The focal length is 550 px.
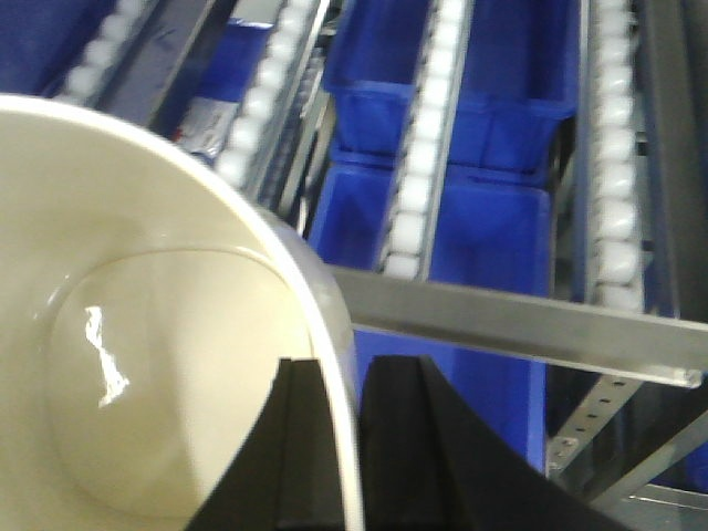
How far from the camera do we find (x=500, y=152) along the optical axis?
0.79 metres

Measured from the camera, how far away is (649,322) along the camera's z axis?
35.2 cm

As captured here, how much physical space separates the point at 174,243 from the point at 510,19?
96.7 centimetres

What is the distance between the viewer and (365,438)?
0.09 meters

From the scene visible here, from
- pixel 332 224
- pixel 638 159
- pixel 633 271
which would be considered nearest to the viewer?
pixel 633 271

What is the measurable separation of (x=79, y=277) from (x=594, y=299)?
0.33m

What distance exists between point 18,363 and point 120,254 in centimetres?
4.2

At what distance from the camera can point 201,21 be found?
0.50 metres

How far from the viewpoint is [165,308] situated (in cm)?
17.0

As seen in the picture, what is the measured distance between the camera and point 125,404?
170 millimetres

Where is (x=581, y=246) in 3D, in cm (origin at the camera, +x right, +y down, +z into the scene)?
(17.4, -0.1, 42.0)

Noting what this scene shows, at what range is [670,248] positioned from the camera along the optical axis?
397 mm

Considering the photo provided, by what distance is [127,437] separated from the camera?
0.555ft

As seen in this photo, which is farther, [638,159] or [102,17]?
[102,17]

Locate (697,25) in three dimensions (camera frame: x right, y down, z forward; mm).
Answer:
(319, -206, 511)

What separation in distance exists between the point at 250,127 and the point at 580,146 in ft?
0.92

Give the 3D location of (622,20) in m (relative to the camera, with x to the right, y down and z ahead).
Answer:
(0.243, -0.206, 0.500)

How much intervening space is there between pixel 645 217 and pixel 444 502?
390 millimetres

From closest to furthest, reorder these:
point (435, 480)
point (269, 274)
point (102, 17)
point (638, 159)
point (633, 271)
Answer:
point (435, 480)
point (269, 274)
point (633, 271)
point (638, 159)
point (102, 17)

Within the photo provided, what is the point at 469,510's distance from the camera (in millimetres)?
67

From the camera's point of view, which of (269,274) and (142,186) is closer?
(142,186)

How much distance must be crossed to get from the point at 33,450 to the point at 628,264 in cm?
36.0
